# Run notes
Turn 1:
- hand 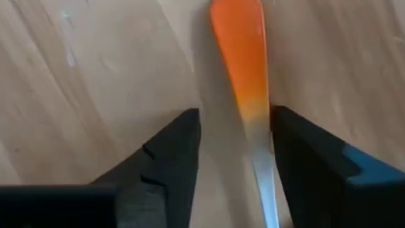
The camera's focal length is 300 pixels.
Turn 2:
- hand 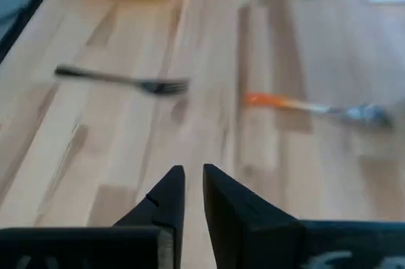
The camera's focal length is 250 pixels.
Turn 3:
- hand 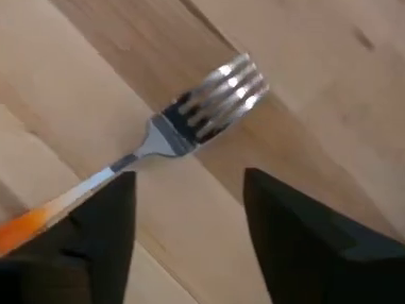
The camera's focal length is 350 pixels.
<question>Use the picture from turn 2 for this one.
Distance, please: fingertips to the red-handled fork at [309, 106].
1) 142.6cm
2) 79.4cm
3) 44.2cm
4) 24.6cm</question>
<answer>4</answer>
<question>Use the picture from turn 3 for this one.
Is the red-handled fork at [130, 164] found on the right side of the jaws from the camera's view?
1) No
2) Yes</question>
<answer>1</answer>
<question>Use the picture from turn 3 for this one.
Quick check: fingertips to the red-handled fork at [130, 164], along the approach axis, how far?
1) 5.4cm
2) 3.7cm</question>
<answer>1</answer>
